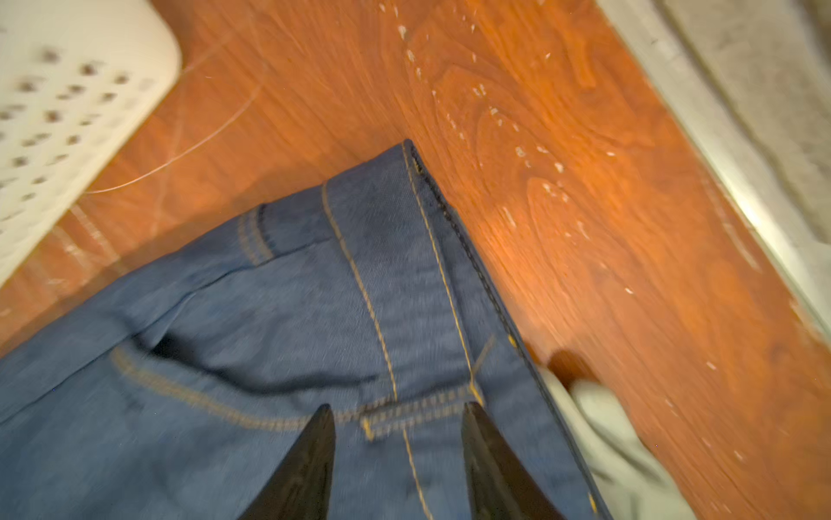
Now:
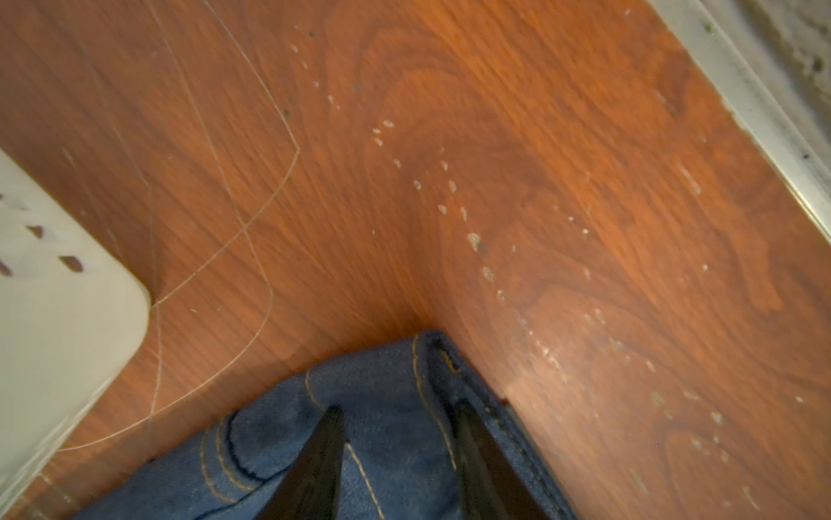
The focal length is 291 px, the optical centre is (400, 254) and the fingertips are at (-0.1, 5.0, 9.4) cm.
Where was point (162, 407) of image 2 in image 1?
[178, 155]
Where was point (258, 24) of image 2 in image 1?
out of view
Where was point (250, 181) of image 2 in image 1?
out of view
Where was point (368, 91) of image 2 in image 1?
out of view
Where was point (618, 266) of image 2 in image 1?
[494, 53]
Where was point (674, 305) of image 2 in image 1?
[529, 82]
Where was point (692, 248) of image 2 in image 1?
[539, 42]
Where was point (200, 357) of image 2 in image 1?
[210, 114]
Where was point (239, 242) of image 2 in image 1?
[246, 28]
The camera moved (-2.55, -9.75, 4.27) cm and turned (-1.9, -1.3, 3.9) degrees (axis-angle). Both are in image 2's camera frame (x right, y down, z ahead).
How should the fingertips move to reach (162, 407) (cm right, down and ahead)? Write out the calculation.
In image 1: (178, 155)
Lens distortion: small
Without the rotation = (178, 155) rotated by (1.9, 1.3, -3.9) degrees = (179, 161)
Parallax in y = 161 − 407 = -246 px
Pixels from centre = 161 − 254 = -93 px
Depth = (focal length × move down − pixels from centre × move ahead) ÷ parallax = (291 × (-9.75) − (-93) × 4.27) ÷ (-246) = (-2837.25 − (-397.11)) ÷ (-246) = -2440.14 ÷ (-246) = 9.9 cm
Right of the camera ≈ -8.1 cm
Down from the camera ≈ 4.9 cm
From the fingertips = (right, down, depth) − fingertips = (-8.1, 4.9, 9.9) − (-0.1, 5.0, 9.4) = (-8.0, -0.1, 0.5) cm
Would closing now pinch that exact spot? no
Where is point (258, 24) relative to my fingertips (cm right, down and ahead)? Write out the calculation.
In image 1: out of view, so can't triangulate
Depth ≈ 8.4 cm
Right of the camera ≈ -4.1 cm
Down from the camera ≈ -6.2 cm
From the fingertips = (right, down, depth) − fingertips = (-4.1, -6.2, 8.4) − (-0.1, 5.0, 9.4) = (-4.0, -11.2, -1.0) cm
Would closing now pinch that exact spot? no
